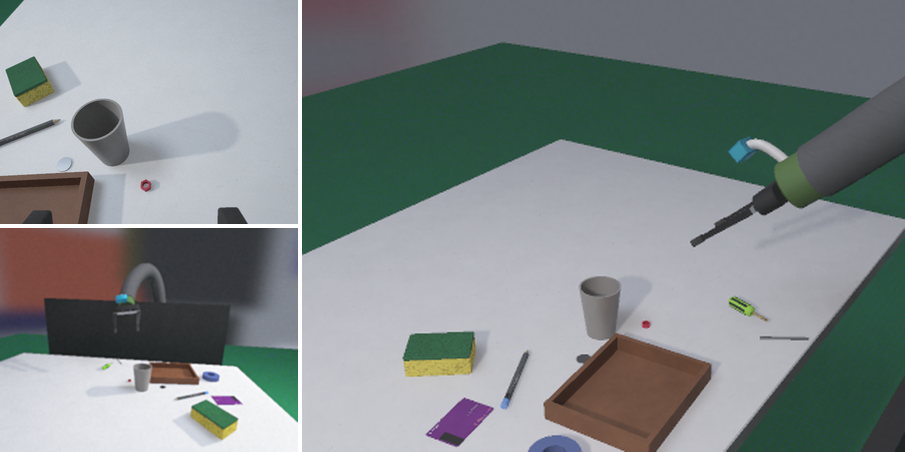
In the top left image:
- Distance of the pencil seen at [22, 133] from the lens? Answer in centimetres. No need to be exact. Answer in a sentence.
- The pencil seen at [22, 133] lies at roughly 39 cm from the camera.
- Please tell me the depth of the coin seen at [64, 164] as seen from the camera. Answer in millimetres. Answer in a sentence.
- In this image, the depth of the coin seen at [64, 164] is roughly 350 mm.
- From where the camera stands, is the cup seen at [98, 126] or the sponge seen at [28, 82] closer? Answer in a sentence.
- In the comparison between the cup seen at [98, 126] and the sponge seen at [28, 82], the closer to the camera is the cup.
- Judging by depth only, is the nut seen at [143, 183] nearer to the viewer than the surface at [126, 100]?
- yes
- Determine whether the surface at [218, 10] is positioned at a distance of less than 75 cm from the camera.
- yes
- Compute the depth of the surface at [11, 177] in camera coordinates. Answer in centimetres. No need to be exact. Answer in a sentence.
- The camera is separated from the surface at [11, 177] by 32 cm.
